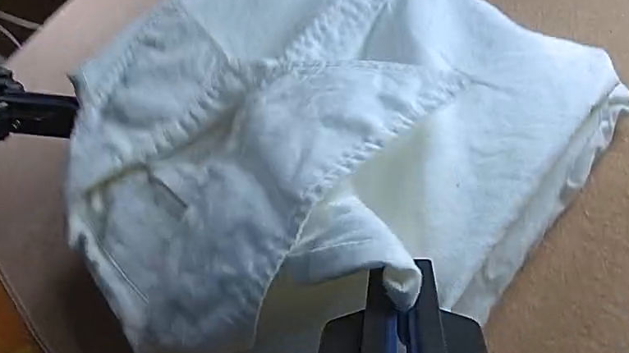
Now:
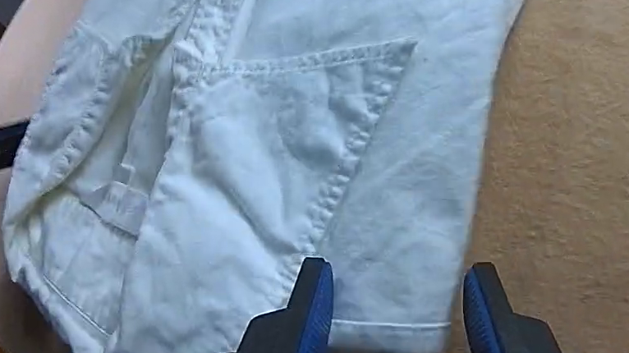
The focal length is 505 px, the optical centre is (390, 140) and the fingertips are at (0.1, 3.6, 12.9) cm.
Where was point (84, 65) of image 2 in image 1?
[189, 58]
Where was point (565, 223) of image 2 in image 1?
[609, 328]
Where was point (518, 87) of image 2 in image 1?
[592, 211]
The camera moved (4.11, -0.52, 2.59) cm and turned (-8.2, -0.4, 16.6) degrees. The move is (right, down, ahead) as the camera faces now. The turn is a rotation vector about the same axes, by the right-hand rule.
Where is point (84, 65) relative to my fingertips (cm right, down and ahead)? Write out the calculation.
In image 1: (189, 58)
Lens distortion: too large to triangulate
Estimated depth ≈ 21.9 cm
Right of the camera ≈ -15.5 cm
Down from the camera ≈ -3.8 cm
Offset = (right, down, depth) - fingertips = (-15.5, -3.8, 21.9) - (0.1, 3.6, 12.9) = (-15.6, -7.4, 9.0) cm
Between the fingers? no
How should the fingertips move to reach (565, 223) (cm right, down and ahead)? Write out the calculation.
In image 1: (609, 328)
Lens distortion: too large to triangulate
Estimated depth ≈ 14.0 cm
Right of the camera ≈ 5.1 cm
Down from the camera ≈ 2.4 cm
Offset = (right, down, depth) - fingertips = (5.1, 2.4, 14.0) - (0.1, 3.6, 12.9) = (5.0, -1.2, 1.1) cm
Between the fingers? maybe
